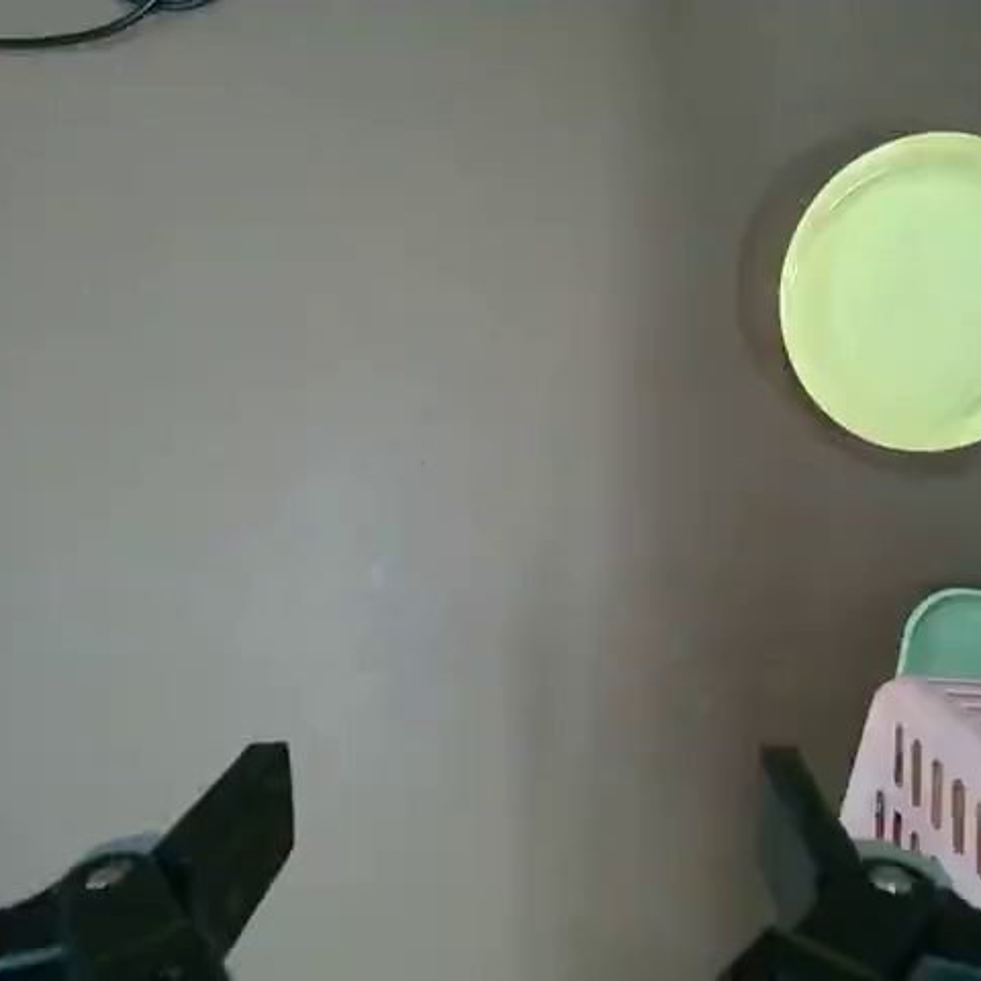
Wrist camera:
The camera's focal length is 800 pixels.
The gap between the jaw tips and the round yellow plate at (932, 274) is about 17 inches.
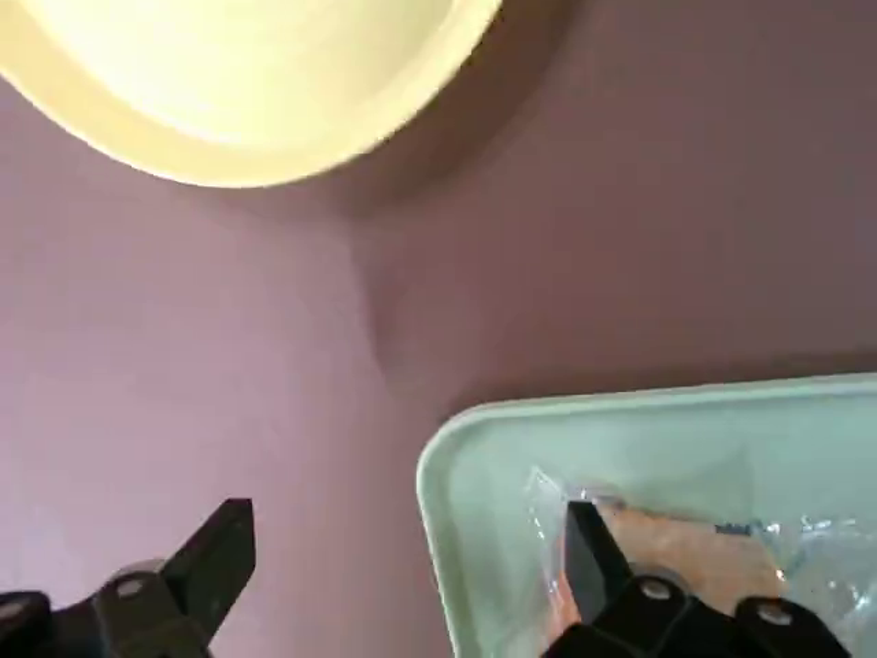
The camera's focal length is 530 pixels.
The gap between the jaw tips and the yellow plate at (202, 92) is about 6 inches.
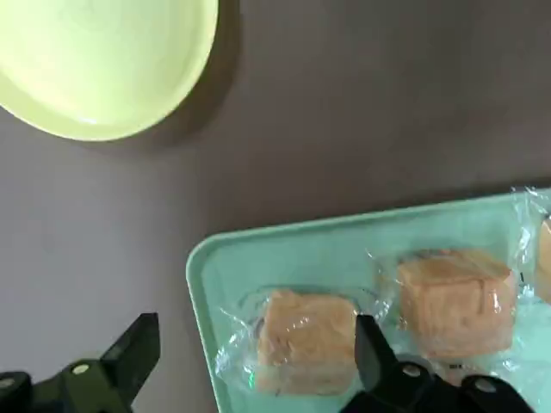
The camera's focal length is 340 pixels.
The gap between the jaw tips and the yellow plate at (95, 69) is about 9 inches.
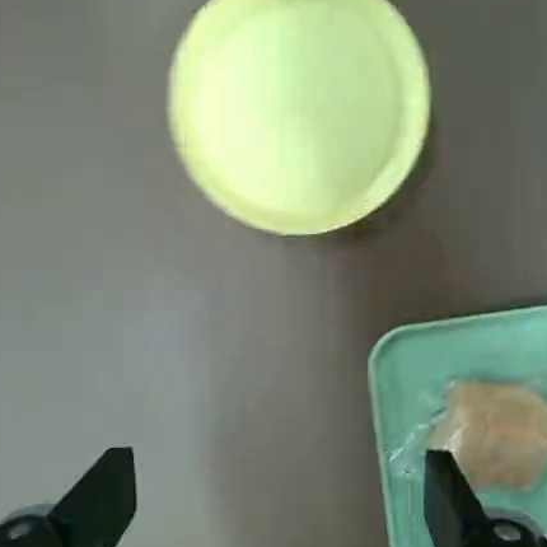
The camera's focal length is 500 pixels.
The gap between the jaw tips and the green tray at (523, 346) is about 12 inches.
